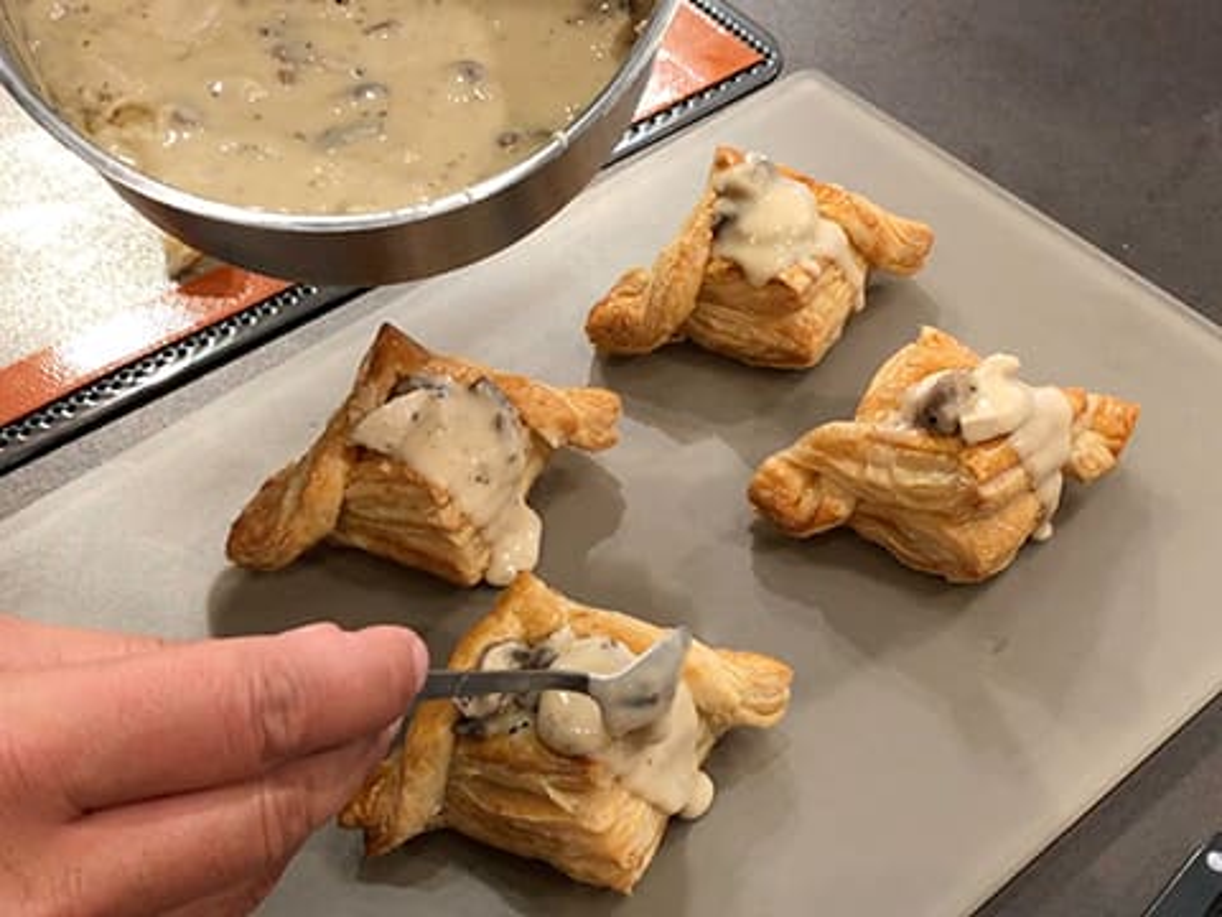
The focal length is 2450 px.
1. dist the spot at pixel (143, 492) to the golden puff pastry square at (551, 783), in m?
0.175 meters.
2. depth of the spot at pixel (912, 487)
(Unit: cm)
70.2 centimeters.
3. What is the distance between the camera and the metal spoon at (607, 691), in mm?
639 millimeters.
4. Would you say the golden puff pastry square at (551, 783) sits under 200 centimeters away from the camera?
Yes.
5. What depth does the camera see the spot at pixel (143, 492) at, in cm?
74.2 centimeters.
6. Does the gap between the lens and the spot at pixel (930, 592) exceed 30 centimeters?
Yes.
